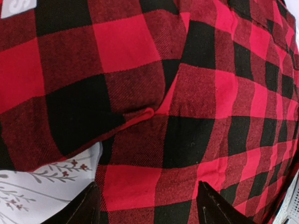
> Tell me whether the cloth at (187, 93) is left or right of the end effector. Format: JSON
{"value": "right"}
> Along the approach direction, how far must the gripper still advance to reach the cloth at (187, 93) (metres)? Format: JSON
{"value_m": 0.050}
